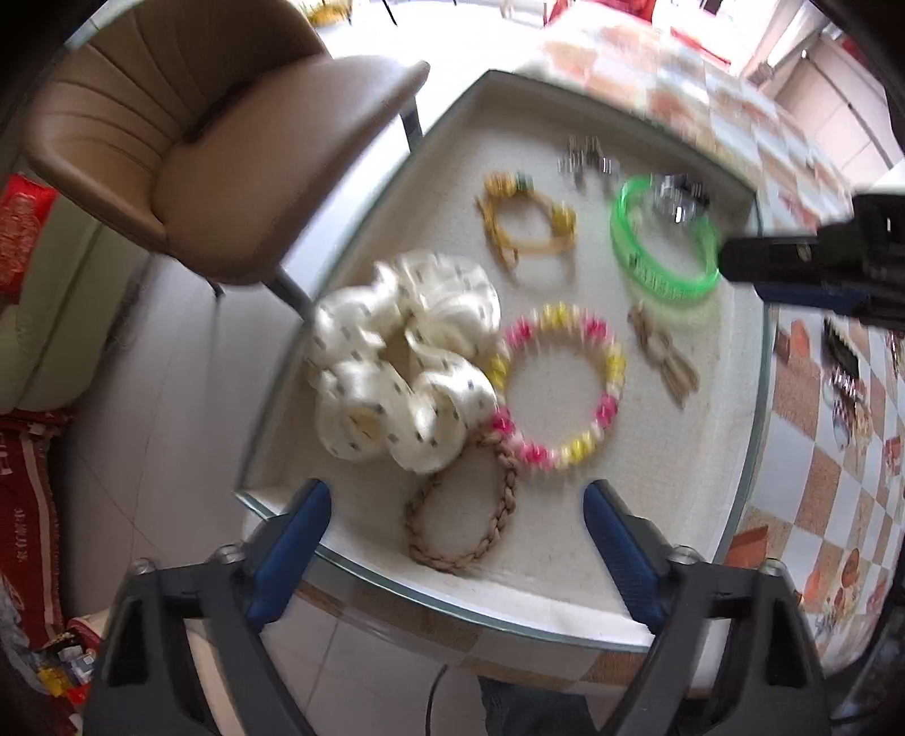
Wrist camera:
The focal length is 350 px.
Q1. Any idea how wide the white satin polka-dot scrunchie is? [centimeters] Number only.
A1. 6.2

